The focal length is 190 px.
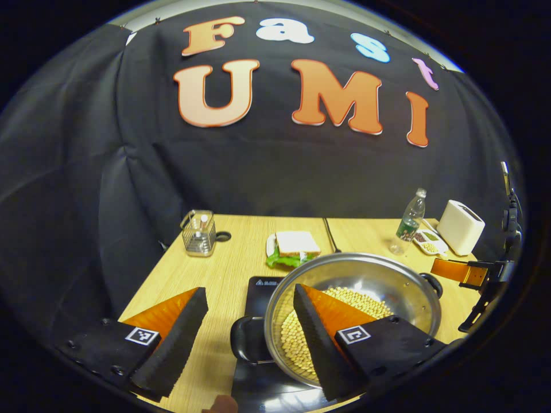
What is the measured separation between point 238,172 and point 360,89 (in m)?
0.627

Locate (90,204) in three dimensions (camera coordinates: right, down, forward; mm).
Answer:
(-605, -12, 377)

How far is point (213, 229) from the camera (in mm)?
450

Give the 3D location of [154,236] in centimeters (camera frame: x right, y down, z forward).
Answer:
(-54.4, 15.7, 69.0)

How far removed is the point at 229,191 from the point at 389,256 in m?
0.624

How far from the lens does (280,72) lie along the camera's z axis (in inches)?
19.07

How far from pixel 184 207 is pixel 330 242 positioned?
0.603m

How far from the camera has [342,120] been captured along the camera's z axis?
22.78 inches

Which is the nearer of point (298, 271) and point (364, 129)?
point (298, 271)

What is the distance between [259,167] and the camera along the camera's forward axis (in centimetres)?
65.1

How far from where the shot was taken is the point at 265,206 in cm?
72.6

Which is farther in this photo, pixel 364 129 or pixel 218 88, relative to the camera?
pixel 364 129

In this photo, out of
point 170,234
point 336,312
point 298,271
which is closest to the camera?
point 336,312

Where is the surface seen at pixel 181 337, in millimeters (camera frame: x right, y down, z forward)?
(-48, 83, 66)

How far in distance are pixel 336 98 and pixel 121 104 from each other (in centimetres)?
82.1

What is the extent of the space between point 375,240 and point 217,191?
0.618 m

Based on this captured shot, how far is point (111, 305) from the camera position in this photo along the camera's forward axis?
0.398 m

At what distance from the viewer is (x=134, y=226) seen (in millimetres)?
577

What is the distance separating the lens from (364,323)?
0.260 ft

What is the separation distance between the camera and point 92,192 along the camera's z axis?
1.244 feet

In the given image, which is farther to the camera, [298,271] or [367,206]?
[367,206]

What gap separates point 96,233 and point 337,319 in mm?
719

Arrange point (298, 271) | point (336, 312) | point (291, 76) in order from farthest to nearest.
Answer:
point (291, 76), point (298, 271), point (336, 312)
